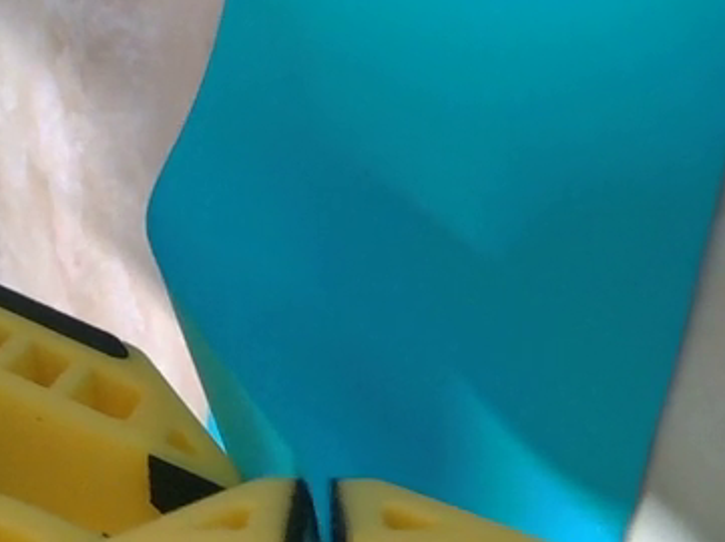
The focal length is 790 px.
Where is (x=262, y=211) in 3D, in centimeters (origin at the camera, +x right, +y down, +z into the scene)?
(-1.9, -1.1, 14.9)

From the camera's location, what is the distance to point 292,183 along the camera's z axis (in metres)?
0.14

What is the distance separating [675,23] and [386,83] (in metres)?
0.04

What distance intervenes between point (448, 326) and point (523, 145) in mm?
30

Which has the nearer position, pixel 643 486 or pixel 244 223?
pixel 643 486

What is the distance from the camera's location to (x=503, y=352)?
0.11 m

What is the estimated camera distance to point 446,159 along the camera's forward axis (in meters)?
0.11

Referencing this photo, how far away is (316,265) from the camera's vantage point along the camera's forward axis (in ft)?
0.46

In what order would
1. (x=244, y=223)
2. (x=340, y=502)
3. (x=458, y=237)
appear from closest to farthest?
1. (x=340, y=502)
2. (x=458, y=237)
3. (x=244, y=223)

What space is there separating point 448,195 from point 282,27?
4.6cm

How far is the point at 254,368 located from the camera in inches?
6.41

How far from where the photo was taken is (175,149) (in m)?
0.17

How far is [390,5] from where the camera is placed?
0.370 ft

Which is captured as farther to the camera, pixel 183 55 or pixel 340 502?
pixel 183 55

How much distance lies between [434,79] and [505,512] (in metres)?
0.06

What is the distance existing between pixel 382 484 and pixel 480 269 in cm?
3.5

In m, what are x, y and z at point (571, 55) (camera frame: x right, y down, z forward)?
(0.024, -0.025, 0.093)

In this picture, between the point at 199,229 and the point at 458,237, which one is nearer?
the point at 458,237

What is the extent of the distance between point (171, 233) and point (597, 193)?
0.365 ft

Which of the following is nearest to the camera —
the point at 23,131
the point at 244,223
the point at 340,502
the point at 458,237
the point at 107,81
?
the point at 340,502

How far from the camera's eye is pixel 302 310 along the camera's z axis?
0.14m

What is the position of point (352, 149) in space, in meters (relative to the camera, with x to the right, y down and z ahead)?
(-0.002, -0.020, 0.126)

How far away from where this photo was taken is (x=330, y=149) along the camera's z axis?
130 mm
